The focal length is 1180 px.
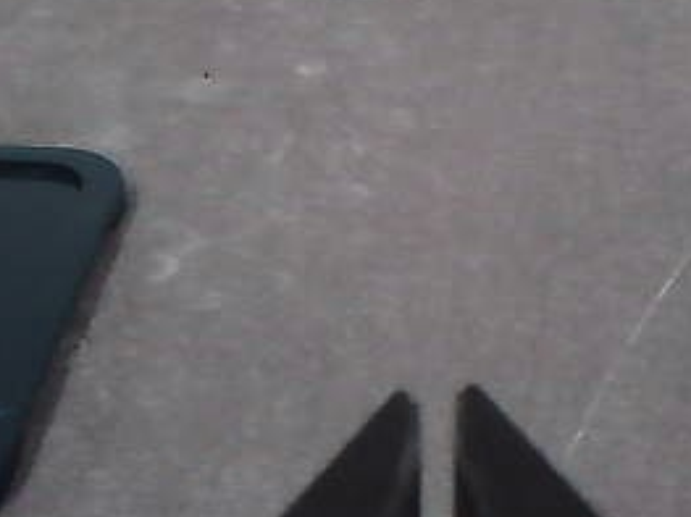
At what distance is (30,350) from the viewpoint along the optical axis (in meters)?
0.321

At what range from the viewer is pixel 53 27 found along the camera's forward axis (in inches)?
19.34

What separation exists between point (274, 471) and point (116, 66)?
0.223 metres

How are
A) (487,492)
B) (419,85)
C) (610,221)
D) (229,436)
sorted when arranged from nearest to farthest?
1. (487,492)
2. (229,436)
3. (610,221)
4. (419,85)

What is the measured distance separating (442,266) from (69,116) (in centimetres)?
15.5

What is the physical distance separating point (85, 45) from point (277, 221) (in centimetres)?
14.6

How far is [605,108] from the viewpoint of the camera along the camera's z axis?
0.452 meters

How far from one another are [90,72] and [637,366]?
246 mm

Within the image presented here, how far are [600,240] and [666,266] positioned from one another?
0.023 m

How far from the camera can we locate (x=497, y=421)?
0.114 metres

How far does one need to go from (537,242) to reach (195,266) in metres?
0.108

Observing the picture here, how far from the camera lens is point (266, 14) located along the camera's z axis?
1.678 feet

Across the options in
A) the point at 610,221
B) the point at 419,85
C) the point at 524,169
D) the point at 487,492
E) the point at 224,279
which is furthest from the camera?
the point at 419,85

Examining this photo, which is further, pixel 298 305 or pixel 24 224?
pixel 24 224

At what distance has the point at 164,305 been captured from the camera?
34.6 centimetres

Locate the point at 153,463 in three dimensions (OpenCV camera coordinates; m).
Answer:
(-0.046, 0.049, 0.298)

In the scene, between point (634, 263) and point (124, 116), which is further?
point (124, 116)

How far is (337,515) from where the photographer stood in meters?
0.097

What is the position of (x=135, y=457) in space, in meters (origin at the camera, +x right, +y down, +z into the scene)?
(-0.051, 0.048, 0.299)

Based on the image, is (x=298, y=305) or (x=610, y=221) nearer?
(x=298, y=305)

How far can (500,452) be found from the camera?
0.349ft

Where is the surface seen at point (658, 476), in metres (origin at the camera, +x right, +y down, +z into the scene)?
(0.078, 0.054, 0.297)

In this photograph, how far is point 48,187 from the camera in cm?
38.7
